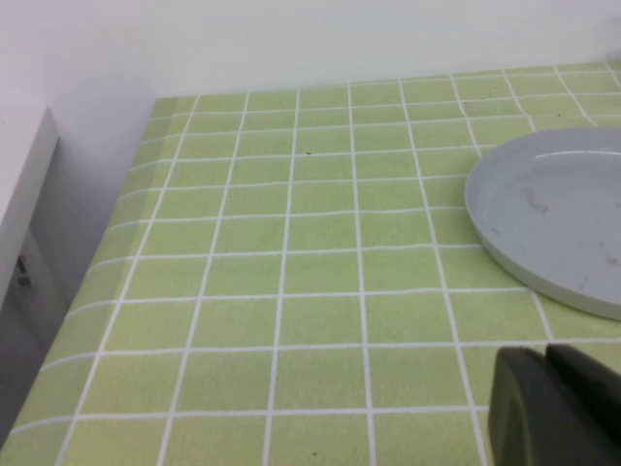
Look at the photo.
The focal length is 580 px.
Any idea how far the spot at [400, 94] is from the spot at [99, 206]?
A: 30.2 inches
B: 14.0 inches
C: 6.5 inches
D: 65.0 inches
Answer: B
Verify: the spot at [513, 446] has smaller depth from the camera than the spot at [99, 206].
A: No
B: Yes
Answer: B
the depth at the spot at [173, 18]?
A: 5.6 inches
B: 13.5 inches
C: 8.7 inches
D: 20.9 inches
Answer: D
